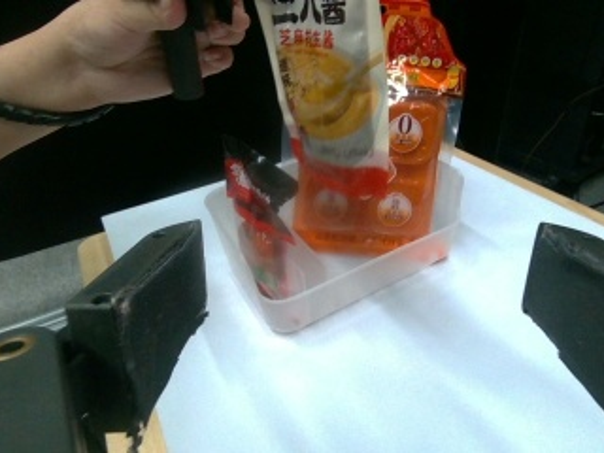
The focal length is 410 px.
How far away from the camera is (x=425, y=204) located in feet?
1.409

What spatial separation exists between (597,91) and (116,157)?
167.0 cm

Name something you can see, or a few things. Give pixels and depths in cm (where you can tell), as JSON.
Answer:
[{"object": "tall orange snack bag", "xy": [382, 180]}, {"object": "clear plastic tub", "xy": [353, 274]}, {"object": "pouch", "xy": [331, 85], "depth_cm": 22.5}]

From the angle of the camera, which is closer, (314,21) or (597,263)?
(597,263)

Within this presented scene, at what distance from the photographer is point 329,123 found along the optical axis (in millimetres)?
240

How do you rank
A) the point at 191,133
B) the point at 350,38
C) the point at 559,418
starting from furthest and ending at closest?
the point at 191,133
the point at 559,418
the point at 350,38

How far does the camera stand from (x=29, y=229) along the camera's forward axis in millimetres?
1406

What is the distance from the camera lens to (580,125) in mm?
1414

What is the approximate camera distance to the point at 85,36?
0.907ft

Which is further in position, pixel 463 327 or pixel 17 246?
pixel 17 246

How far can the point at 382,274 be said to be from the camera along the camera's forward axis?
38.7cm

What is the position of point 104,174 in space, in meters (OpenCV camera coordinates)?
(-0.656, -0.173, 1.401)

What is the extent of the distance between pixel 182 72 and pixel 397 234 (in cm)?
26.4

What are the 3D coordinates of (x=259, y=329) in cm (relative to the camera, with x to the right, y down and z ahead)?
(-3.9, 9.5, 38.2)

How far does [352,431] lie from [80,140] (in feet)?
4.368

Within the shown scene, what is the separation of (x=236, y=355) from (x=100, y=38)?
262 millimetres

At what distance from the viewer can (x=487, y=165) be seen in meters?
0.623

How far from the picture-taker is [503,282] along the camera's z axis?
1.307ft
